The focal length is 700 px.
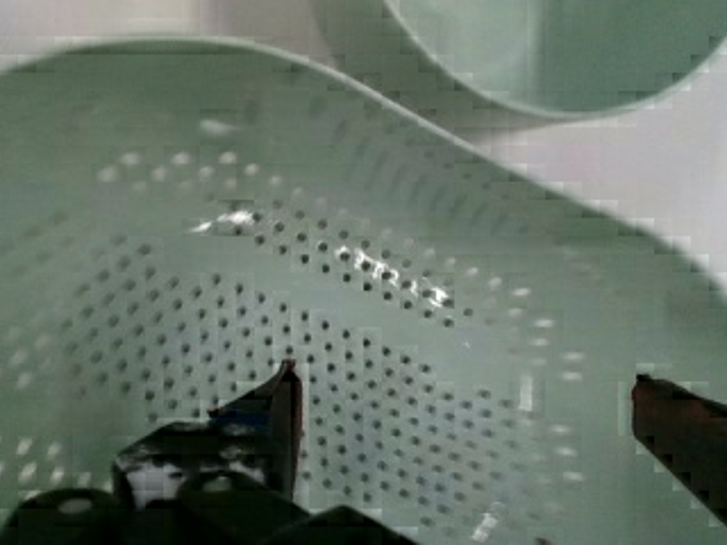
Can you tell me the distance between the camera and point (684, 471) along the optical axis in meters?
0.153

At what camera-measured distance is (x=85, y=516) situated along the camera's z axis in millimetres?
93

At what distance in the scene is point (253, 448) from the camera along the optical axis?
0.116 meters

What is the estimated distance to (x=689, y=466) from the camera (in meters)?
0.151

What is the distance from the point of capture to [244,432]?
0.401 ft

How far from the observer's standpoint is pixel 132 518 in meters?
0.097

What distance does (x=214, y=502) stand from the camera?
0.321 ft

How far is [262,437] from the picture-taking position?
12.0 cm

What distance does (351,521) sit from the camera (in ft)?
0.284
